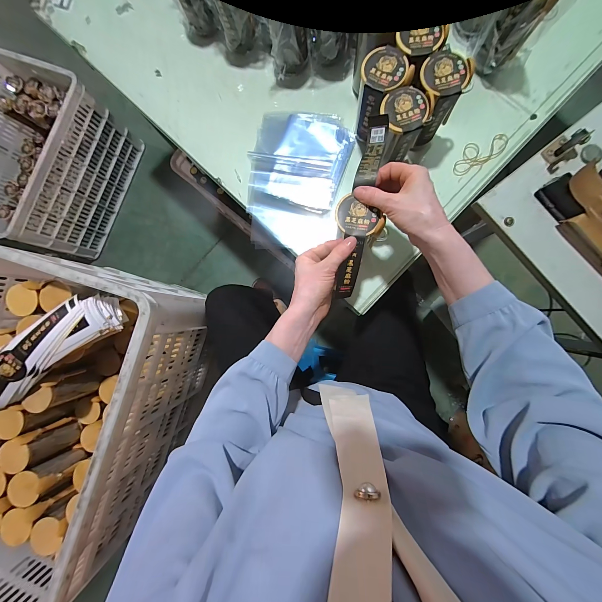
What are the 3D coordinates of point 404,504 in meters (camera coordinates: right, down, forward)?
(0.089, 0.176, 0.233)

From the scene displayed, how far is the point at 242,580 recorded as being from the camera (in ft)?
0.644

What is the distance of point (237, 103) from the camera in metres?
0.553

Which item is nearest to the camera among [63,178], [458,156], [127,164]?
[458,156]

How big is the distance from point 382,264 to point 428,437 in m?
0.302

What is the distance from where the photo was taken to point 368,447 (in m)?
0.292

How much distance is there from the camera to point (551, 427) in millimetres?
277

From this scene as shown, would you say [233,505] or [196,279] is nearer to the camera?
[233,505]

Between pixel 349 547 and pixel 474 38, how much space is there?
2.545 feet

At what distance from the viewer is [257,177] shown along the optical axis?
526 mm

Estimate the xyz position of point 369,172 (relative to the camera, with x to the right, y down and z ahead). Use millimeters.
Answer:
(95, -179, 377)

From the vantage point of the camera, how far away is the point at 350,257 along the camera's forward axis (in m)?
0.400

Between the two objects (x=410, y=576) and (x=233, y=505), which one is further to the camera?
(x=233, y=505)

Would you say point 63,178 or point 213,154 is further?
point 63,178

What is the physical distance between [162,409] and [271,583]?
497mm

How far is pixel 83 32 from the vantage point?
57.8 centimetres

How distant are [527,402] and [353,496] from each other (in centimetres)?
21.8

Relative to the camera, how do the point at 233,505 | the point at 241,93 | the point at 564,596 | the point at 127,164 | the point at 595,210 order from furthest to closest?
the point at 127,164
the point at 241,93
the point at 595,210
the point at 233,505
the point at 564,596

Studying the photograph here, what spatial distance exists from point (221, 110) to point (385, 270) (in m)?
0.466

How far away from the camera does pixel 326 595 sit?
0.569ft

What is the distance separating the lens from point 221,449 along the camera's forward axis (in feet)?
1.066

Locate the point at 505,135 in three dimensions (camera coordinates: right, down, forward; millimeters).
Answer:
(373, -302, 492)

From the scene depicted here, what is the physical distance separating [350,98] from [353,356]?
530mm
